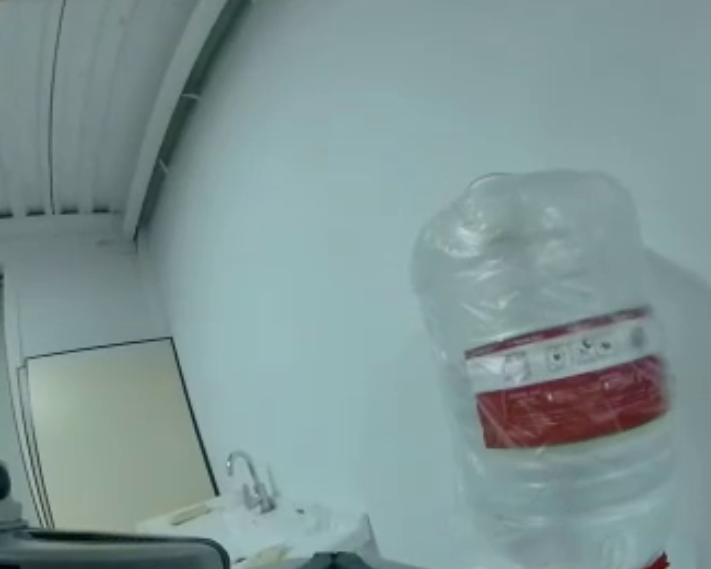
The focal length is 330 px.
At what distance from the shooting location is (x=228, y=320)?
1.303m

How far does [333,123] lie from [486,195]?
65.8 centimetres

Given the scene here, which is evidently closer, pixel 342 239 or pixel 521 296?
pixel 521 296

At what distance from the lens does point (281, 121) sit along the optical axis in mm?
1050

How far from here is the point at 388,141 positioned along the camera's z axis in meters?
0.744

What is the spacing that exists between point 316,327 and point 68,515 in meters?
1.638

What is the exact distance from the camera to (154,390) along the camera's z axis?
66.93 inches

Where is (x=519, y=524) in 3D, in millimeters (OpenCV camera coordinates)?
(165, 216, 244)

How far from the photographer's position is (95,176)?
1.944 m

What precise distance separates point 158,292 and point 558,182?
2420 mm

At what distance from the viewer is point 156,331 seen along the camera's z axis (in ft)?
6.890

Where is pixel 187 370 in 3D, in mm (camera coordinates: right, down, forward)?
(-999, 468, 1765)

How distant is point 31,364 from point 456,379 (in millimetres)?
2192

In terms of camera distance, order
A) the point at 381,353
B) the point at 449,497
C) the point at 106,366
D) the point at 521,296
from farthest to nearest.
1. the point at 106,366
2. the point at 381,353
3. the point at 449,497
4. the point at 521,296

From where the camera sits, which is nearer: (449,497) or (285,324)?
(449,497)

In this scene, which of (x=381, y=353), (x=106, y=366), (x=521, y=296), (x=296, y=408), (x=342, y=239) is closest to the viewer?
(x=521, y=296)

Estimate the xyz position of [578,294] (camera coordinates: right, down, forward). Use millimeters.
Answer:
(193, -1, 266)

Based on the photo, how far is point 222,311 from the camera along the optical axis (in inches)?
53.38

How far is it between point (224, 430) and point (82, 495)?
0.876 m

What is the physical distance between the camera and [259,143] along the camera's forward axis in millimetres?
1145

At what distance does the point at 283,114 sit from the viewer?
3.413 ft

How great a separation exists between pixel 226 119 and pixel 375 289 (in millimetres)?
1093

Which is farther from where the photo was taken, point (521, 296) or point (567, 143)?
point (567, 143)
